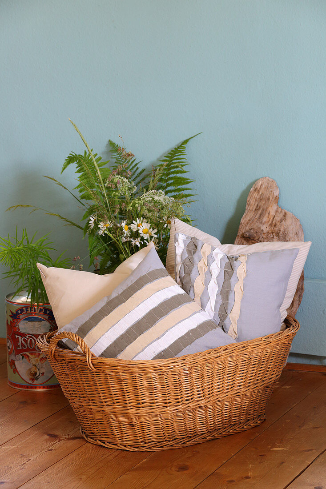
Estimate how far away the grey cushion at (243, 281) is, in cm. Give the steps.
Opposite edges: (175, 252), (298, 252)
Real size: about 33.1 cm
Apparent size = 298 - 175 = 123 px
Focal length: about 1030 px
Depth = focal length * real size / apparent size = 1030 * 33.1 / 123 = 277.2 cm
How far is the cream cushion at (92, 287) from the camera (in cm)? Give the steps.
Opposite edges: (43, 284), (154, 246)
Real size: about 32.0 cm
Apparent size = sqrt((154 - 43)^2 + (284 - 246)^2) = 117 px
Depth = focal length * real size / apparent size = 1030 * 32.0 / 117 = 281.7 cm
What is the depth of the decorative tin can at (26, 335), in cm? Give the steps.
Opposite edges: (24, 291), (28, 389)
Real size: about 29.3 cm
Apparent size = sqrt((28 - 24)^2 + (389 - 291)^2) = 98 px
Depth = focal length * real size / apparent size = 1030 * 29.3 / 98 = 307.9 cm
